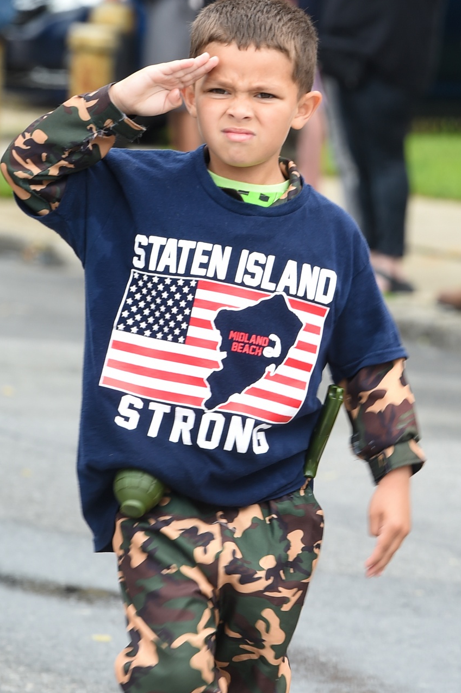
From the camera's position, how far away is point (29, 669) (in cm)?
672

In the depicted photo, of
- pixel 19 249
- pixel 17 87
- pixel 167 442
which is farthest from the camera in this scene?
pixel 17 87

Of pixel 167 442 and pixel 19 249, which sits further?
pixel 19 249

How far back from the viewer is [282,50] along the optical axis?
5022mm

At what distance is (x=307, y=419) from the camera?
17.3 feet

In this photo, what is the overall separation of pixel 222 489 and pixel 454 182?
16713 millimetres

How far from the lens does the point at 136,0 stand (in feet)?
61.8

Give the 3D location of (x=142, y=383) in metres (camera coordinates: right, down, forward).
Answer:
(-0.16, 0.07, 5.04)

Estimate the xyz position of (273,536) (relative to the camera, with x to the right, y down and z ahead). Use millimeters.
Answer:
(78, 341, 5083)

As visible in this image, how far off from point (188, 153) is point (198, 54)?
23cm

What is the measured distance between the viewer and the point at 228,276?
16.6ft

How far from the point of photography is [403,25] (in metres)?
13.8

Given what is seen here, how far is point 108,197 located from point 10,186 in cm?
21

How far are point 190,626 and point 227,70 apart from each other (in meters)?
0.98

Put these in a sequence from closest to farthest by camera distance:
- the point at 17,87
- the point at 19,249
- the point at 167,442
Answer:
the point at 167,442, the point at 19,249, the point at 17,87

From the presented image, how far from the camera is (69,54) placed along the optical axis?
74.9 feet

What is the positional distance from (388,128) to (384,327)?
29.1ft

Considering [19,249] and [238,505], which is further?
[19,249]

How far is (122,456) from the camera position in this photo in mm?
4973

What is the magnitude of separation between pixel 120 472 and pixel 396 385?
65 cm

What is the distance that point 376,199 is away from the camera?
1431cm

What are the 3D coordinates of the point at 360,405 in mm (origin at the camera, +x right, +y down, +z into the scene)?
(249, 113, 5410)
